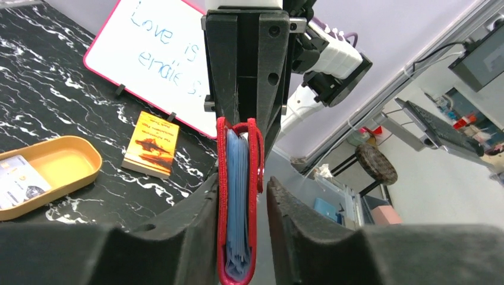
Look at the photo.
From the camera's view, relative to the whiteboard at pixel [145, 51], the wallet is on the right.
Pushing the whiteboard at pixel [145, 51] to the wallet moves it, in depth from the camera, closer
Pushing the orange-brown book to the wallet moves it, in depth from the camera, closer
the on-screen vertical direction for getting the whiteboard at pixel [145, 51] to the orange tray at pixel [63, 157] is down
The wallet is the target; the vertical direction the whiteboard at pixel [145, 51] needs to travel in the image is down.
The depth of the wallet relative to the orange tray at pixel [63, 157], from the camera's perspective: closer.
